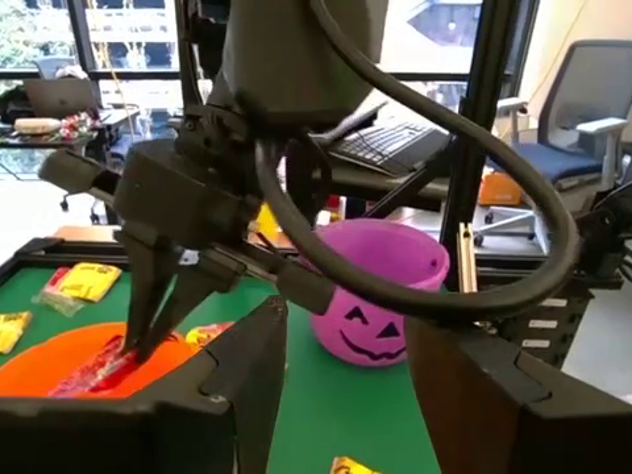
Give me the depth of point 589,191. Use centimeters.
about 247.3 cm

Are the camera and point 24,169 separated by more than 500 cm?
no

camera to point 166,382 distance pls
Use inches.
about 2.4 in

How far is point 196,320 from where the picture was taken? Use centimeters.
about 59.6 cm

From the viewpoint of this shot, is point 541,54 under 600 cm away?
yes

